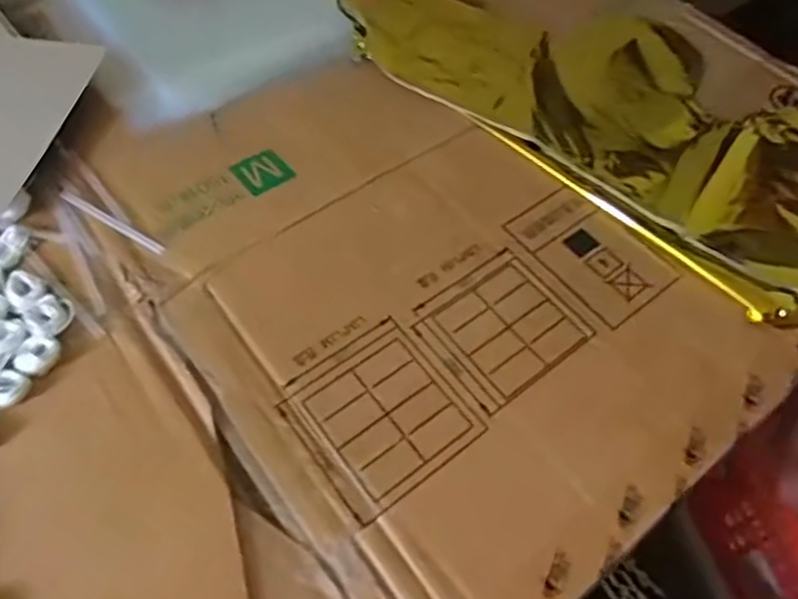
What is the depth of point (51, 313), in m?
0.375
